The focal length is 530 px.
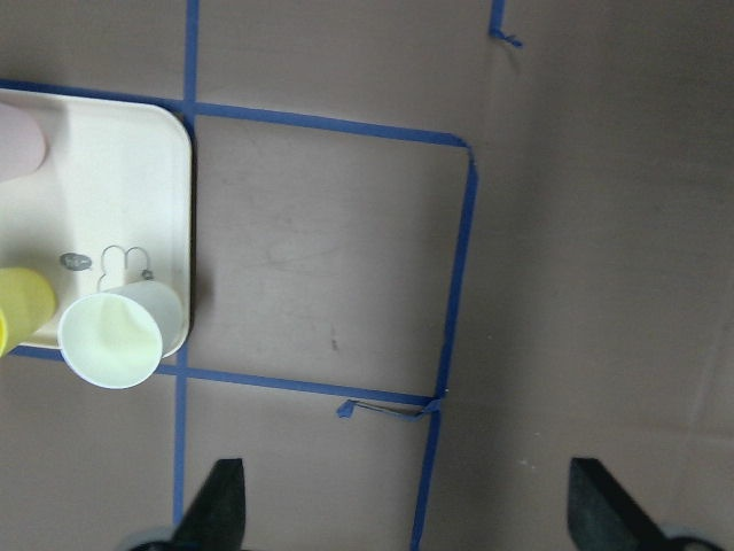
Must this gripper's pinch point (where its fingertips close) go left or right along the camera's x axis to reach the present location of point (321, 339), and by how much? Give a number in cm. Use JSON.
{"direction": "left", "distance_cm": 5.6}

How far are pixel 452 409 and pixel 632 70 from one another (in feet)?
1.072

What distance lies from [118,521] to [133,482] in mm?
50

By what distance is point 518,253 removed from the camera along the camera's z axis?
463 mm

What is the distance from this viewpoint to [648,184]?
0.446m

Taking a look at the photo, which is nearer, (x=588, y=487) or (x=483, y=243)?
(x=588, y=487)

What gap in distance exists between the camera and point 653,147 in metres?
0.439

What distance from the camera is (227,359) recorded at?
0.495m

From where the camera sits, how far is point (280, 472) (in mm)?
519

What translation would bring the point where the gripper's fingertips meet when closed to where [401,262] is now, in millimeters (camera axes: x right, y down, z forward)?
(16, -71, 308)

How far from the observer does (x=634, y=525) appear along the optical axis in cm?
11.2

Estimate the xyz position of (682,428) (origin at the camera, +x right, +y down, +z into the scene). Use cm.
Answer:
(29.2, 14.1, 49.4)

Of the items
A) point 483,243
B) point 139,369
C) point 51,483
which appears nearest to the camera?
point 139,369

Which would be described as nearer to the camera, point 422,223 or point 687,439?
point 422,223

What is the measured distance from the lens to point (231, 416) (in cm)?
50.8

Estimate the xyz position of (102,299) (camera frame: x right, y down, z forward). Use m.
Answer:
(-0.227, 0.018, 0.453)

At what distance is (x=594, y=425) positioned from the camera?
49.7cm

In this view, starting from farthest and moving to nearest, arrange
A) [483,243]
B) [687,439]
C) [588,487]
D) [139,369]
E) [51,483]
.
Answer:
[51,483] → [687,439] → [483,243] → [139,369] → [588,487]

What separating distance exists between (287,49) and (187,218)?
0.538 ft

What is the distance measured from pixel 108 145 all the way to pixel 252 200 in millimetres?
130

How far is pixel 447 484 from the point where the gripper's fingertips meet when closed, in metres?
0.389

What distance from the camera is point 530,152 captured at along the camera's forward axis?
1.455 ft

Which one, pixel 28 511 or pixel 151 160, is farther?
pixel 28 511

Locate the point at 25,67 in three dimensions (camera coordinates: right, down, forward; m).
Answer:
(-0.287, -0.176, 0.442)

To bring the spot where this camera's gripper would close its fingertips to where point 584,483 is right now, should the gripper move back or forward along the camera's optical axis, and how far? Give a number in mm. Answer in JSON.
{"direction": "back", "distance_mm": 26}

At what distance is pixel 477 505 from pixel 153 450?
1.055ft

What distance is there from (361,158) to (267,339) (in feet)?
0.603
